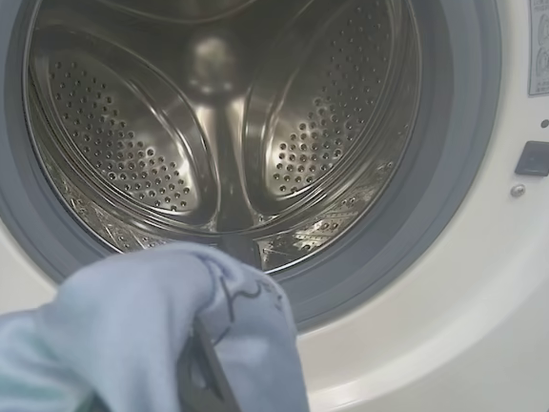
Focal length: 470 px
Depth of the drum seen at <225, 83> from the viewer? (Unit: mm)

I'd estimate 591 mm.

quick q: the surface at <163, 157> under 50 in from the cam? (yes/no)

yes

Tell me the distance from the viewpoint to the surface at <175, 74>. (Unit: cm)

Looks like 57.9 cm.

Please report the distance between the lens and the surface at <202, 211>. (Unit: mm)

I'd estimate 665 mm.

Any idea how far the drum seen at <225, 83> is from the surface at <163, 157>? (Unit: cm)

~12.7 cm

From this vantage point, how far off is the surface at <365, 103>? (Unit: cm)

About 62.4 cm.

